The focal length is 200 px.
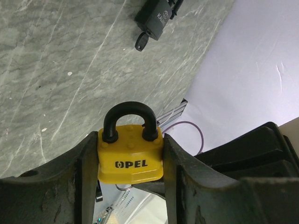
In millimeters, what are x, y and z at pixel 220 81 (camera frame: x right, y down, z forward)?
(237, -105, 690)

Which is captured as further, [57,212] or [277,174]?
[277,174]

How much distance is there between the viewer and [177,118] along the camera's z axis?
0.820 meters

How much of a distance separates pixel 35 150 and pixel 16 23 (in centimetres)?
19.6

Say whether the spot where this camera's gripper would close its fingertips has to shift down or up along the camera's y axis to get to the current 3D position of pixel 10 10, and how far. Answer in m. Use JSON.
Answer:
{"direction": "up", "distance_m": 0.107}

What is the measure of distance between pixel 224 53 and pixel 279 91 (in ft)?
0.640

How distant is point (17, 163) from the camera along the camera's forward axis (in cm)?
29.1

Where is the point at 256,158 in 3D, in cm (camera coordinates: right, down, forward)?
(8.4, 3.7, 16.0)

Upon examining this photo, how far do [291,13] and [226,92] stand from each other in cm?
26.7

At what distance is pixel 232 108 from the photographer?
69.3cm

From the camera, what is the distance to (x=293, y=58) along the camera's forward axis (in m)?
0.552

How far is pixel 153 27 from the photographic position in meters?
0.295

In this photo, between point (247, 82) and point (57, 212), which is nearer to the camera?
point (57, 212)

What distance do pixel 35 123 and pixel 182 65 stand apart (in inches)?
15.30

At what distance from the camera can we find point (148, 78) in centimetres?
43.8

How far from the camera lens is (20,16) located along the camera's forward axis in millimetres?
179

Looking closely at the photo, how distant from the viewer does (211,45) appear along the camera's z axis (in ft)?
2.008

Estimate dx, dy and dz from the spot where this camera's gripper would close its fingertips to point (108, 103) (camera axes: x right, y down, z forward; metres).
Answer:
(-0.065, -0.036, 0.230)

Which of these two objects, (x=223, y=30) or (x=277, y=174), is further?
(x=223, y=30)

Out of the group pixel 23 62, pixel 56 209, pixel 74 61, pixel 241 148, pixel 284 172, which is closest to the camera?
pixel 56 209

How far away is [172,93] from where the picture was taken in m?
0.606

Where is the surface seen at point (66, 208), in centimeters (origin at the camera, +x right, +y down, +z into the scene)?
(-3.1, 3.6, 7.4)

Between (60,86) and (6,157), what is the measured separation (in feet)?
0.401

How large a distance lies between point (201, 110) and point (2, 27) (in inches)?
26.73

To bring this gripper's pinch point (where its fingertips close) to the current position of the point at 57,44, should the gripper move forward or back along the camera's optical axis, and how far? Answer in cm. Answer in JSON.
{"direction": "forward", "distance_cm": 7.6}

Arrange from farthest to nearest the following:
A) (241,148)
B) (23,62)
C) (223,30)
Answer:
(223,30) > (23,62) > (241,148)

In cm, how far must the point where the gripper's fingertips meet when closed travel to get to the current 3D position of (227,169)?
8.4
